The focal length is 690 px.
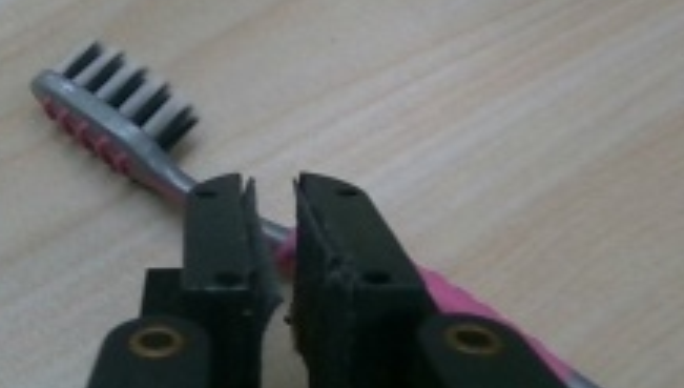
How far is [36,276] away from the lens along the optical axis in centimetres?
11.4

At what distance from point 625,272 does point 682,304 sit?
0.01 meters

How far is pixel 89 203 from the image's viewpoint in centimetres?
12.1

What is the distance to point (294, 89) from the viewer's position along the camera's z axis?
0.14 meters

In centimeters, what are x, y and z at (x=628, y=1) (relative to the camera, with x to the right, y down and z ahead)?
(6.2, -4.3, 16.4)

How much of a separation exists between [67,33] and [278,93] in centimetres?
4.6

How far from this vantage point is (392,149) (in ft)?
0.46

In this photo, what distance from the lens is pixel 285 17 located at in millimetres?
146

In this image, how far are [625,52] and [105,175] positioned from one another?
0.11 meters

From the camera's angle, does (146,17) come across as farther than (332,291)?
Yes

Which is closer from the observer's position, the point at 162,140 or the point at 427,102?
the point at 162,140

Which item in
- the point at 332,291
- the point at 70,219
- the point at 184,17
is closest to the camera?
the point at 332,291

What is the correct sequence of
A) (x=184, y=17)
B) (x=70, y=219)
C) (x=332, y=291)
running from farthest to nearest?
(x=184, y=17)
(x=70, y=219)
(x=332, y=291)

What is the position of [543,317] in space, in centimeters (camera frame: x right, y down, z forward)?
(3.5, 2.2, 13.2)

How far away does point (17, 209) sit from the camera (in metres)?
0.12

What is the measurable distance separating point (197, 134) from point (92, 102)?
21 millimetres

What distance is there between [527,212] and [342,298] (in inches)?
2.79

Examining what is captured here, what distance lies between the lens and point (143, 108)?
0.12 meters

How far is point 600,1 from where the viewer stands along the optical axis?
0.16 m

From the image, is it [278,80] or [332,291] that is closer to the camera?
[332,291]

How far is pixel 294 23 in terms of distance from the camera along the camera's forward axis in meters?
0.14

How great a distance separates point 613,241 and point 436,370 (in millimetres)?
84

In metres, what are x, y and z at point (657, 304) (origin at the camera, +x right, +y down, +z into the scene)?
(0.057, 0.020, 0.138)
